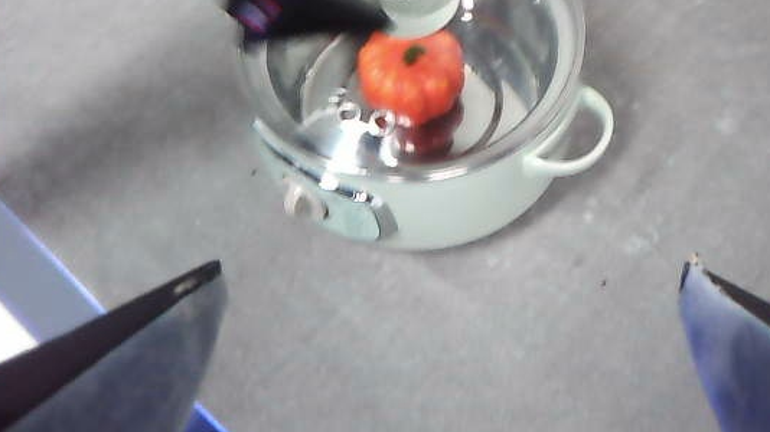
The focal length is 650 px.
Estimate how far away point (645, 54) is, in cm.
59.9
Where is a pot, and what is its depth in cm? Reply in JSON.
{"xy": [441, 183], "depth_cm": 39.7}
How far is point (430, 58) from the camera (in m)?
0.471
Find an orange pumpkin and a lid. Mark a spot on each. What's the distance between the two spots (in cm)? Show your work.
Orange pumpkin: pixel (410, 77), depth ≈ 47.0 cm
Lid: pixel (516, 22), depth ≈ 51.6 cm
Difference across the image ≈ 9.5 cm
Depth difference = 51.6 − 47.0 = 4.6 cm
Straight-line distance = √(difference across the image² + depth difference²) = √(9.5² + 4.6²) = 10.6 cm
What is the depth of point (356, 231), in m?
0.449
